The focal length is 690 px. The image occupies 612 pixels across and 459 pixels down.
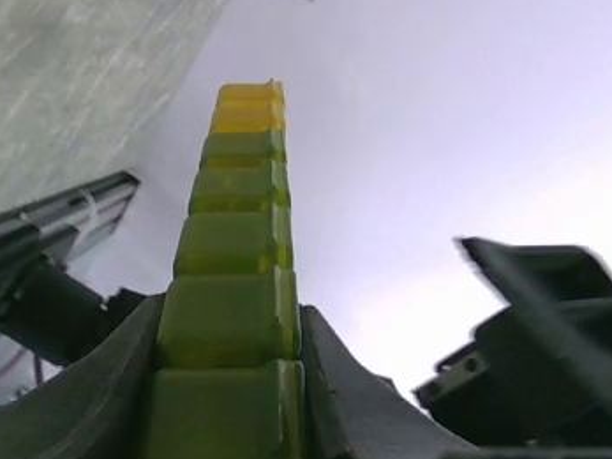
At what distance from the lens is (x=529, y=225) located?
0.782 metres

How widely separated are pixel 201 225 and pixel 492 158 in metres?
0.670

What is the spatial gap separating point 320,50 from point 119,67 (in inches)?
12.73

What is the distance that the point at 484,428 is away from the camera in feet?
0.914

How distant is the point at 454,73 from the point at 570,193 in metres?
0.185

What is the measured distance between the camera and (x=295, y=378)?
9.7 cm

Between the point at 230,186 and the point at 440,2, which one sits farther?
the point at 440,2

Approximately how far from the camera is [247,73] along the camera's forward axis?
752 mm

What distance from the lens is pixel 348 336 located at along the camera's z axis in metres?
0.810

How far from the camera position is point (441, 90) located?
0.754m

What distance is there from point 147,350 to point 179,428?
17 millimetres

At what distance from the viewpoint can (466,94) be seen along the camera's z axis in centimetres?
75.4

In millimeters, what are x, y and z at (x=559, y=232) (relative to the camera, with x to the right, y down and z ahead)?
(281, 3, 784)

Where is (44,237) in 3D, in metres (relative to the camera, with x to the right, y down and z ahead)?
(-0.201, 0.006, 0.520)

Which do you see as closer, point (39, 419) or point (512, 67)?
point (39, 419)

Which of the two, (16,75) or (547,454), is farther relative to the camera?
(16,75)

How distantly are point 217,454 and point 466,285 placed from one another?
73.5 centimetres

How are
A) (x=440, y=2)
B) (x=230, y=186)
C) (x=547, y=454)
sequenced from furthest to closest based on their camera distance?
1. (x=440, y=2)
2. (x=230, y=186)
3. (x=547, y=454)

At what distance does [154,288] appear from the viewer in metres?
0.808

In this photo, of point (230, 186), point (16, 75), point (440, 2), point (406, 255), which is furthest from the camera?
point (406, 255)

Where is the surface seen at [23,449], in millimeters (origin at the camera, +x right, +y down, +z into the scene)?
(-27, 21, 65)

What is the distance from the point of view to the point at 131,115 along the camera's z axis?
58.6 centimetres

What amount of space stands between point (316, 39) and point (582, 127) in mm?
303
